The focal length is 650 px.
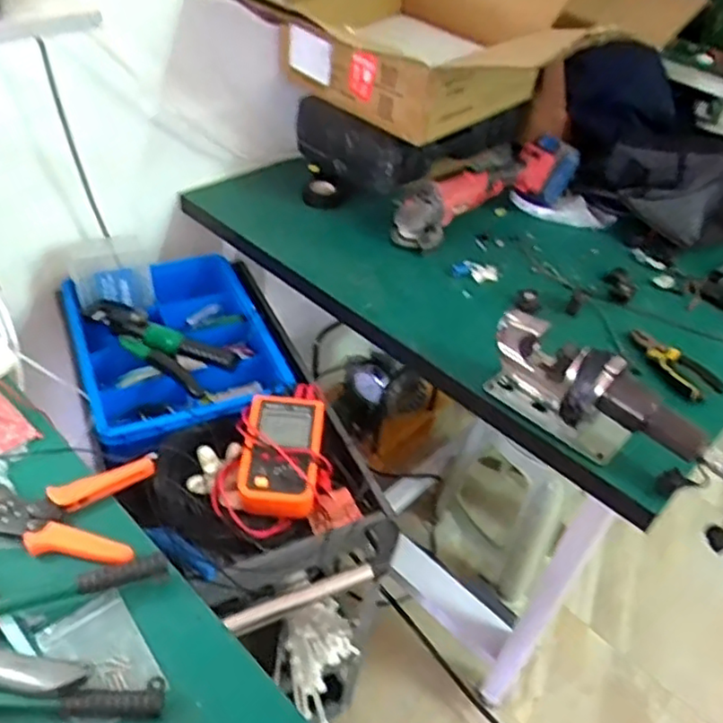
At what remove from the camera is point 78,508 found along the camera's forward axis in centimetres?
72.2

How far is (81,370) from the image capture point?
105.2 cm

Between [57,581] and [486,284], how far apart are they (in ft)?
2.703

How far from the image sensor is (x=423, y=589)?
1.447 metres

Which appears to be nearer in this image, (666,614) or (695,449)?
(695,449)

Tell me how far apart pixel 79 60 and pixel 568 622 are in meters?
1.600

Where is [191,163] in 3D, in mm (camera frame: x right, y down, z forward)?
(-339, -394, 1295)

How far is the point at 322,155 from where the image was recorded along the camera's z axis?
131.3 centimetres

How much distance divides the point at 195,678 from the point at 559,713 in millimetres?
1260

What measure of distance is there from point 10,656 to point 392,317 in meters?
0.685

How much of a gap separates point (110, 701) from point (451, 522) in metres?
1.275

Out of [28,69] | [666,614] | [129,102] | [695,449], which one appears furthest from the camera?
[666,614]

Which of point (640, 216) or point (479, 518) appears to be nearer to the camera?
point (640, 216)

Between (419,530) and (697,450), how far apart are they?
3.782ft

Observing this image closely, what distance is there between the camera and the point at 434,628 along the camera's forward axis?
1483 mm

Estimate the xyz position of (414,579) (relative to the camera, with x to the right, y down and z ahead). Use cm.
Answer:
(11.9, 48.7, 145.0)

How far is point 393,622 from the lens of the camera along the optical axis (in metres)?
1.489

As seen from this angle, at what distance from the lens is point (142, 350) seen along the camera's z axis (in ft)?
3.462

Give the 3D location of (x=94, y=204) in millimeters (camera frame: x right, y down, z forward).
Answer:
(-470, -277, 1145)

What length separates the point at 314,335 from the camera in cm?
172.2

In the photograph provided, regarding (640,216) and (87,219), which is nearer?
(87,219)

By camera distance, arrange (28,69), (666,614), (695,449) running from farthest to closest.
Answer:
(666,614)
(28,69)
(695,449)

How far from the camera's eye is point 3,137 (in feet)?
3.445
